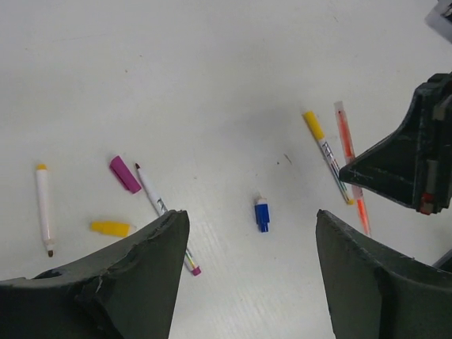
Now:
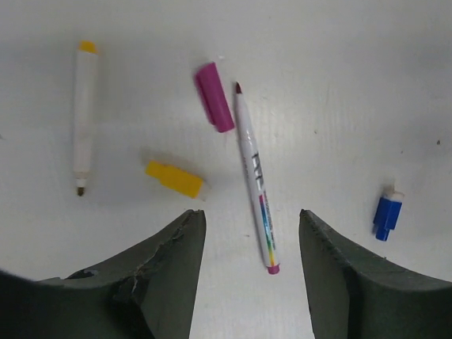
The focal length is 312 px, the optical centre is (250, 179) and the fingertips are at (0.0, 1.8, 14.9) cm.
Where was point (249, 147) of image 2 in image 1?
[154, 196]
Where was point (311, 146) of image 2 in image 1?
[195, 186]
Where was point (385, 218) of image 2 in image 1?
[260, 216]
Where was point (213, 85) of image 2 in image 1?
[121, 168]
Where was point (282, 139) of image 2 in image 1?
[175, 187]
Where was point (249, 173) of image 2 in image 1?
[159, 211]
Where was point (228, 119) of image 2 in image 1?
[136, 184]
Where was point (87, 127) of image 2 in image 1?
[49, 212]
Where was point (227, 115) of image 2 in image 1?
[135, 182]
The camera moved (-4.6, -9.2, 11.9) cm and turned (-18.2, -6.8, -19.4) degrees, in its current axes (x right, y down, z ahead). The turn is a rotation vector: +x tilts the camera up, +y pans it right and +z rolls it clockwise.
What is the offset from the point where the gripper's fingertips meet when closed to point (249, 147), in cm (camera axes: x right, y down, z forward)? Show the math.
Match in image 1: (154, 196)
Lens distortion: small
Without the rotation = (154, 196) rotated by (18.2, 6.8, 19.4) degrees = (206, 70)
Disparity in y = 70 − 147 = -77 px
Pixels from centre = 70 − 179 = -109 px
Depth = (focal length × move down − pixels from centre × move ahead) / disparity = (312 × (-9.2) − (-109) × 11.9) / (-77) = (-2870.4 − (-1297.1)) / (-77) = -1573.3 / (-77) = 20.4 cm
Right of the camera = (x − centre x) × depth / focal length = (249 − 250) × 20.4 / 312 = -0.1 cm
Down from the camera = (y − centre y) × depth / focal length = (147 − 179) × 20.4 / 312 = -2.1 cm
Offset = (right, down, depth) − fingertips = (-0.1, -2.1, 20.4) − (0.0, 1.8, 14.9) = (-0.1, -3.9, 5.5) cm
Between the fingers? no
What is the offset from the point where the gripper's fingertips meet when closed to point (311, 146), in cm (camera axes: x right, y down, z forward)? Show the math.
Match in image 1: (195, 186)
Lens distortion: small
Without the rotation = (195, 186) rotated by (18.2, 6.8, 19.4) degrees = (248, 73)
Disparity in y = 73 − 146 = -73 px
Pixels from centre = 73 − 179 = -106 px
Depth = (focal length × move down − pixels from centre × move ahead) / disparity = (312 × (-9.2) − (-106) × 11.9) / (-73) = (-2870.4 − (-1261.4)) / (-73) = -1609 / (-73) = 22.0 cm
Right of the camera = (x − centre x) × depth / focal length = (311 − 250) × 22.0 / 312 = 4.3 cm
Down from the camera = (y − centre y) × depth / focal length = (146 − 179) × 22.0 / 312 = -2.3 cm
Offset = (right, down, depth) − fingertips = (4.3, -2.3, 22.0) − (0.0, 1.8, 14.9) = (4.3, -4.1, 7.1) cm
Between the fingers? no
